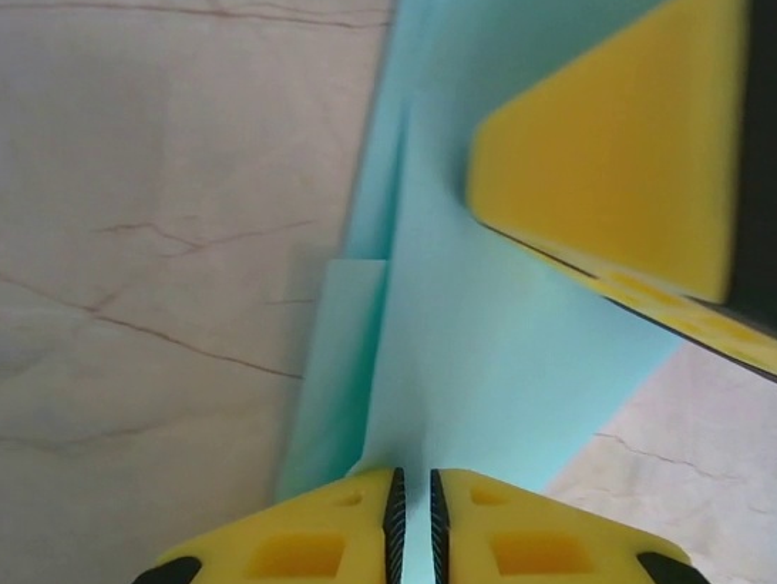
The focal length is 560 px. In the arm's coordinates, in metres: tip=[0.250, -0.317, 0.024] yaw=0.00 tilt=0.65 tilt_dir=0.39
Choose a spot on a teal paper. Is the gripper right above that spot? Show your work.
Teal paper: at (507, 362)
Spot straight below the gripper: (402, 485)
Offset right in the picture ≈ 0.024 m
Offset up in the picture ≈ 0.018 m
Picture right, in the arm's axes = (cos(yaw), sin(yaw)) = (cos(0.00), sin(0.00)) = (1.000, 0.000)
Picture up, in the arm's axes = (-sin(yaw), cos(yaw)) = (0.000, 1.000)
Move = offset right × picture right + offset up × picture up = 0.024 × (1.000, 0.000) + 0.018 × (0.000, 1.000) = (0.024, 0.018) m
Target = tip + move = (0.250, -0.317) + (0.024, 0.018) = (0.274, -0.299) m
Length of the move = √(0.024² + 0.018²) = 0.030 m
Lined up (within 0.02 m)? 0.030 ≥ 0.02, so no
